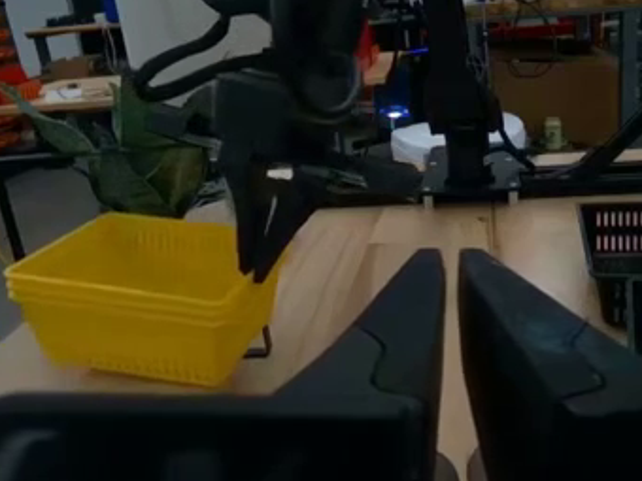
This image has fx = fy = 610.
### How long is the yellow basket, measured along its longest visible side?
roughly 183 millimeters

### Compute the depth of the yellow basket in camera coordinates.
roughly 379 millimeters

